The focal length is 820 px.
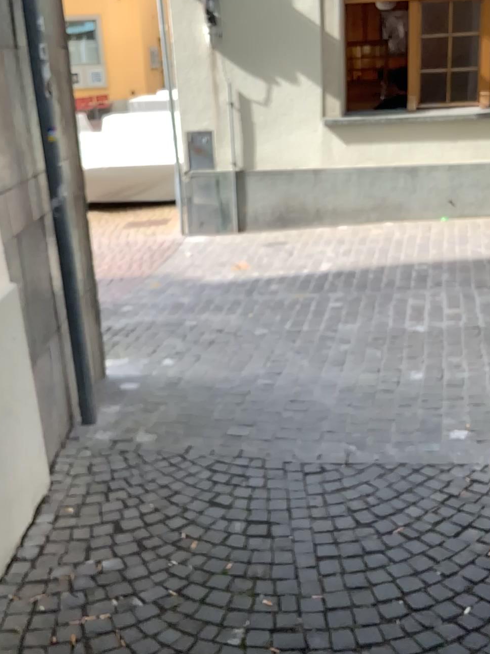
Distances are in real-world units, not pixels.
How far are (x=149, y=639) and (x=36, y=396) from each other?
1.35m

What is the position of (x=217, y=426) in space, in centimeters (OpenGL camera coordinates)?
(-13, -49, -398)

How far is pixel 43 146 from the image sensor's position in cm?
368

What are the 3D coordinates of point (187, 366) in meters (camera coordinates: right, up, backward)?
(-0.34, -0.23, -4.84)

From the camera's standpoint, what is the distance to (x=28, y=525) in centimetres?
309

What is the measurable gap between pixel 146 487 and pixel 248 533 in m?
0.57

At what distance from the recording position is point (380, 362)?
4.74m

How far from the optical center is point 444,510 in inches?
121

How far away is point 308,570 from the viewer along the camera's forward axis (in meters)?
2.74

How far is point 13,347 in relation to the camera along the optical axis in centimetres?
309

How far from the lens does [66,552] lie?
9.50 ft

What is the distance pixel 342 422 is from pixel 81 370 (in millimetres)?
1369

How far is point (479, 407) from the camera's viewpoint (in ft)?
13.1

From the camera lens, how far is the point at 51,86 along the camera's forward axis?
143 inches

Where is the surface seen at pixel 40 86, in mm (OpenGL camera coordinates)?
(-882, 1035, -3549)
